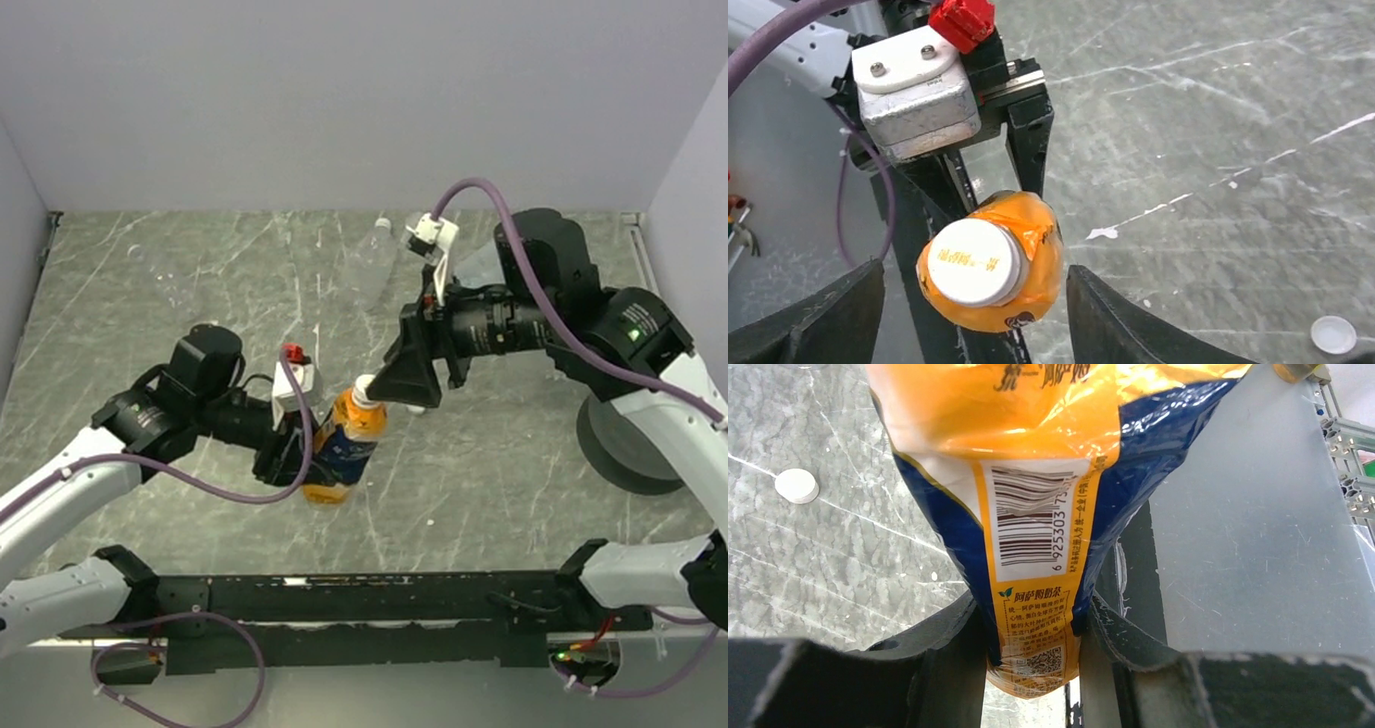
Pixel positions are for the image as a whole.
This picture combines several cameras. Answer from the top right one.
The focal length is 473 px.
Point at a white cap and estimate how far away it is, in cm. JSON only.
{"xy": [974, 261], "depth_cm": 16.3}
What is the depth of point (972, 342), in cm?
52.5
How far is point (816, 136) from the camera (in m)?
0.685
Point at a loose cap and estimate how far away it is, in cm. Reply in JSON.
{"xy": [1334, 334], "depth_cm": 39.3}
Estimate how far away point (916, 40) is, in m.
0.185
